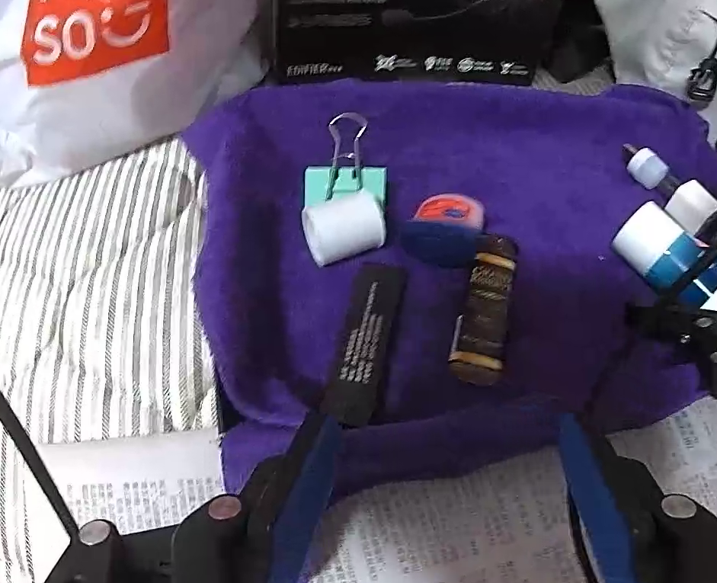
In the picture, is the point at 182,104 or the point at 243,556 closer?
the point at 243,556

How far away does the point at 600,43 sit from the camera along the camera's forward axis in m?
0.355

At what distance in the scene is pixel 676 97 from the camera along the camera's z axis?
27.6cm

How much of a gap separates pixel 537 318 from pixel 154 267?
0.195 metres

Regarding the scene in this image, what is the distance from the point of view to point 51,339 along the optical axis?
0.669 ft

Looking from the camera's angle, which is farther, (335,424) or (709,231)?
(709,231)

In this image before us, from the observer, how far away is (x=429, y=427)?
14.9 cm

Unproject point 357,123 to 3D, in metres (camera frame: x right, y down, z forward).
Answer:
(-0.003, -0.099, 0.266)

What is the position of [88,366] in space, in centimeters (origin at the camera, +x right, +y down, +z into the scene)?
(-13.2, 3.5, 19.7)

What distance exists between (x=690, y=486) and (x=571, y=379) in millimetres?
82

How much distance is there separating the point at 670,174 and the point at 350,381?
0.260m

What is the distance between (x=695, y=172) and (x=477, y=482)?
0.277 metres

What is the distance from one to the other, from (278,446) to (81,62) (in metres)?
0.212

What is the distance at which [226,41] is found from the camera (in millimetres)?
259

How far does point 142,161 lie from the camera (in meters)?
0.276

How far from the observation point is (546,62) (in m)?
0.368

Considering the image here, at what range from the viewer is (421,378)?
0.633 feet

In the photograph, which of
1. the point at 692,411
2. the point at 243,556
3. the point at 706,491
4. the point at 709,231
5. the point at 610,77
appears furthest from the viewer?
the point at 610,77

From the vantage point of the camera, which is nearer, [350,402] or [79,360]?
[350,402]

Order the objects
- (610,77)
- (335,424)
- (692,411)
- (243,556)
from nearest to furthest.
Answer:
1. (243,556)
2. (335,424)
3. (692,411)
4. (610,77)

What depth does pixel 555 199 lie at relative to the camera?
25.9cm

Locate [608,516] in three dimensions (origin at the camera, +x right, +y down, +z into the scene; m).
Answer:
(0.044, 0.042, 0.071)

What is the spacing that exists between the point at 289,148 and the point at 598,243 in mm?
185
